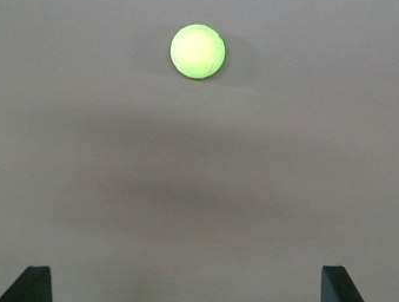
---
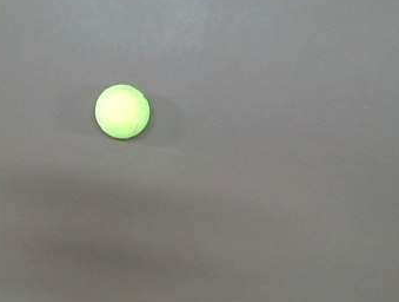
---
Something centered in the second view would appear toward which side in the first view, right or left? right
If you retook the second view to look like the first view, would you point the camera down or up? down
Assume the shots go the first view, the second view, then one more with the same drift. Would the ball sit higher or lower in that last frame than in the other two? lower
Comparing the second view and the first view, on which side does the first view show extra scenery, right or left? left
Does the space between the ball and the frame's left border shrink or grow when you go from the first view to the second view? shrink
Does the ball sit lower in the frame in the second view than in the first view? yes
